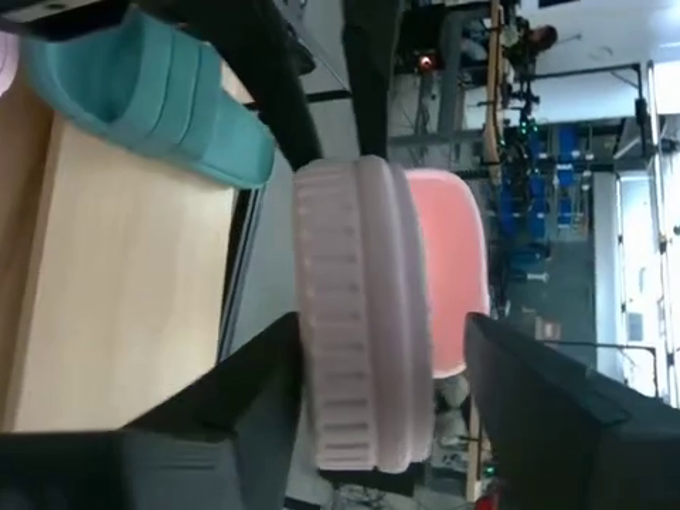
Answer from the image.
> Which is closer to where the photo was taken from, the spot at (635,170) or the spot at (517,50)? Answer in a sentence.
Of the spot at (635,170) and the spot at (517,50), the camera is closer to the spot at (517,50).
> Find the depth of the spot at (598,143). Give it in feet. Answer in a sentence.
The distance from the camera to the spot at (598,143) comes out to 14.6 ft.
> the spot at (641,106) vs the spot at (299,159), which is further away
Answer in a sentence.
Of the spot at (641,106) and the spot at (299,159), the camera is farther from the spot at (641,106).
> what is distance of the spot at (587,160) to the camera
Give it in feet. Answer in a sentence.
The distance between the lens and the spot at (587,160) is 14.7 ft.
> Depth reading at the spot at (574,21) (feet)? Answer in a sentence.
Measured from the camera, the spot at (574,21) is 12.9 ft away.
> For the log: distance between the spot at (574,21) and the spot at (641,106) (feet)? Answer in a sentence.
The spot at (574,21) and the spot at (641,106) sit about 3.2 ft from each other.
